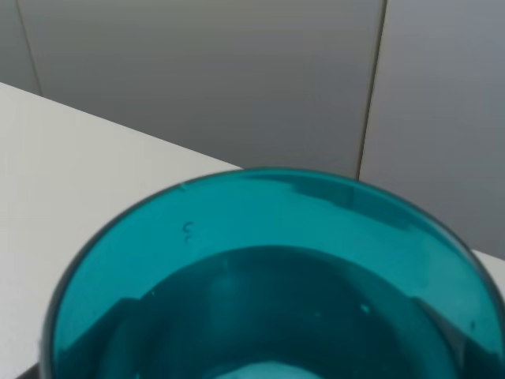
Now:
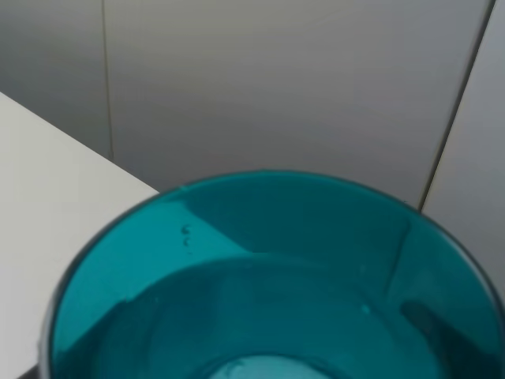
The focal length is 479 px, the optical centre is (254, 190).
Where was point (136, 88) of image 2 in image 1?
[53, 22]
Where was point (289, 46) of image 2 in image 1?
out of view
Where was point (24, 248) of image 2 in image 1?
out of view
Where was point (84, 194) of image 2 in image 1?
[1, 127]
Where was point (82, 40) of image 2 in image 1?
out of view
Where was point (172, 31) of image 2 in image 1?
out of view
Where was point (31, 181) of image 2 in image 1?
out of view
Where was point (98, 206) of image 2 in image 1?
[18, 136]
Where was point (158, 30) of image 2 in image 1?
out of view
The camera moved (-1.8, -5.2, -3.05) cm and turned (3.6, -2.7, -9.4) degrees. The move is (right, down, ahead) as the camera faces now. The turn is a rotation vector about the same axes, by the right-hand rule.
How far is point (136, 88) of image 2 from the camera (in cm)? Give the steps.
Match in image 1: (53, 22)
Lens distortion: small
Without the rotation = (53, 22) rotated by (-3.6, 2.7, 9.4) degrees = (109, 30)
Disparity in y = 30 - 88 = -58 px
Pixels from centre = 30 - 190 = -160 px
Depth = (focal length × move down - pixels from centre × move ahead) / disparity = (479 × (-5.2) - (-160) × (-3.05)) / (-58) = (-2490.8 - 488) / (-58) = -2978.8 / (-58) = 51.4 cm
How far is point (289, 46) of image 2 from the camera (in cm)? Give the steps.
Match in image 1: out of view, so can't triangulate
Depth by eye ≈ 40.2 cm
